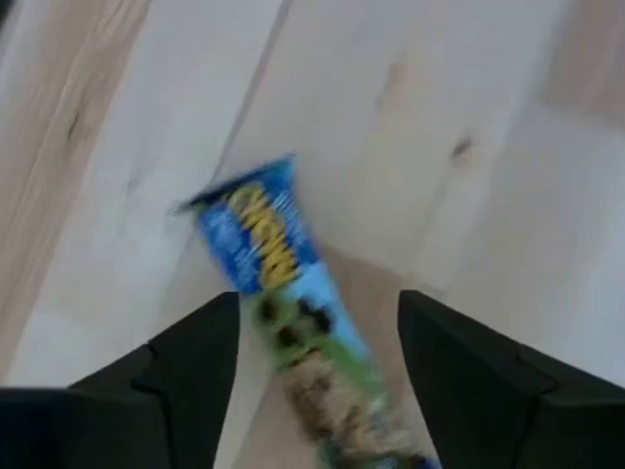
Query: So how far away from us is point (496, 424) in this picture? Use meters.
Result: 0.066 m
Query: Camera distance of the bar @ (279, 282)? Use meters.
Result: 0.133 m
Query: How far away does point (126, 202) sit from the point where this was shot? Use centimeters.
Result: 14.6 cm
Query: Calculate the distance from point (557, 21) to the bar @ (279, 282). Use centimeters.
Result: 13.6 cm
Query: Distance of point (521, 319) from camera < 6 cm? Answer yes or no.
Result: No
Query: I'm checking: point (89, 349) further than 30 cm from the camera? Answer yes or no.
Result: No
